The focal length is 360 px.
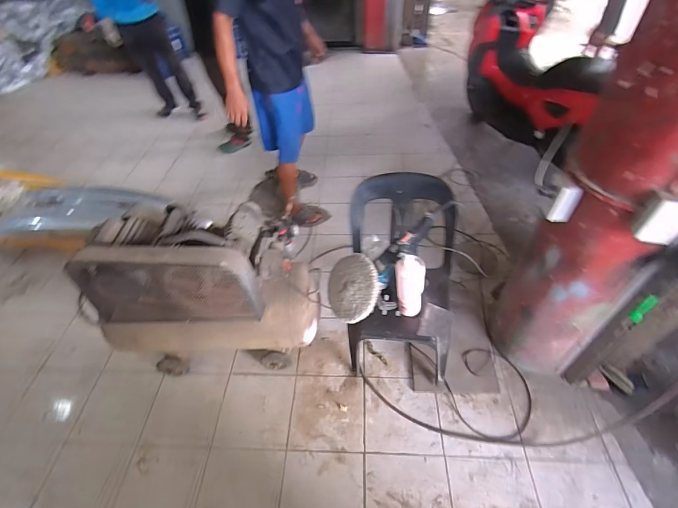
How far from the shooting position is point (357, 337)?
4.334ft

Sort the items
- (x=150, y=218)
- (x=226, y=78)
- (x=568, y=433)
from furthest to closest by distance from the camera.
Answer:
1. (x=226, y=78)
2. (x=568, y=433)
3. (x=150, y=218)

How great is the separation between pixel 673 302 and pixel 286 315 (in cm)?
131.8

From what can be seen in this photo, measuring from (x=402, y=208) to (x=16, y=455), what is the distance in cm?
174.7

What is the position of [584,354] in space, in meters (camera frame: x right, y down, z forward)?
(0.950, 0.389, 1.379)

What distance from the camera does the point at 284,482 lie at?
1.28m

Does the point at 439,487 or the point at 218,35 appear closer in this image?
the point at 439,487

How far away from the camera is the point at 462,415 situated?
1418 mm

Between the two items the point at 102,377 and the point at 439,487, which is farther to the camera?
the point at 102,377

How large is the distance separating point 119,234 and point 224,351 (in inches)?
26.45

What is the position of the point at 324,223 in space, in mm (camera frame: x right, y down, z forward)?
(-86, -184, 2162)

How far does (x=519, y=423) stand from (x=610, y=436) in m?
0.34

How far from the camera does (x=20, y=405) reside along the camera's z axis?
1511 millimetres

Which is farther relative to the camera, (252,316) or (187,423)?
(187,423)

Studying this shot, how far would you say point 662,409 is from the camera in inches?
54.37

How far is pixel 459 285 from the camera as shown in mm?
1852

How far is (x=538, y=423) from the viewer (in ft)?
4.58

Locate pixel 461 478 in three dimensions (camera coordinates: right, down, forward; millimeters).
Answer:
(437, 801, 1270)

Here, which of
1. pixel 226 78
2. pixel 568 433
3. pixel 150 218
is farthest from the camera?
pixel 226 78

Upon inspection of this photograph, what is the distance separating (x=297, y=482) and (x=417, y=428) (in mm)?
483

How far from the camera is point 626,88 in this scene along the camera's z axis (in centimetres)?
82.3

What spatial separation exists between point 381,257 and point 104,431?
1.31 metres

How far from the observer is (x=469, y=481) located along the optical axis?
1267mm
